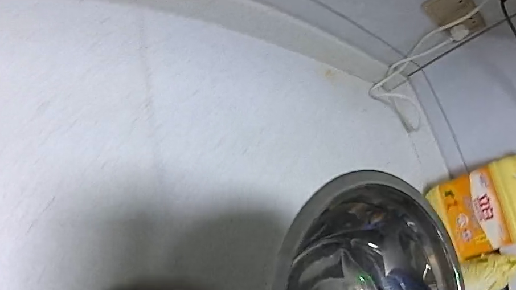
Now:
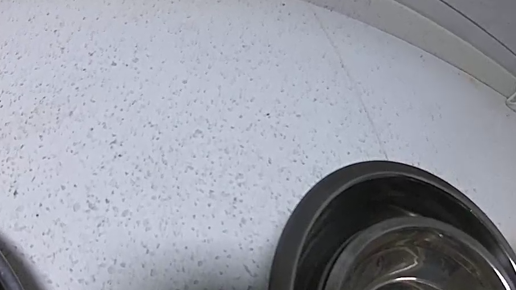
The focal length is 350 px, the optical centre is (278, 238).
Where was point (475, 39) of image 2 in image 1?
[341, 30]
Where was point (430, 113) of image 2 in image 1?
[239, 137]
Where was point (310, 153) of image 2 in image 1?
[76, 233]
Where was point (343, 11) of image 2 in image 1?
[179, 12]
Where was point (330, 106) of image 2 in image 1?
[110, 166]
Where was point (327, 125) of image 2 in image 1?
[101, 193]
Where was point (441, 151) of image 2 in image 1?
[234, 188]
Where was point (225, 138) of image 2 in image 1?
[6, 235]
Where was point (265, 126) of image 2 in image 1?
[40, 211]
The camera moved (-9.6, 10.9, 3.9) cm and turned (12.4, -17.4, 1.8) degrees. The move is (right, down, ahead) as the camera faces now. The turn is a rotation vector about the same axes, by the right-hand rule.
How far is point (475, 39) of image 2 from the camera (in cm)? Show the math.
Match in image 1: (341, 30)
Lens distortion: too large to triangulate
Depth ~ 46.0 cm
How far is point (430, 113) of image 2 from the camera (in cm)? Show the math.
Match in image 1: (239, 137)
Lens distortion: too large to triangulate
Depth ~ 33.9 cm
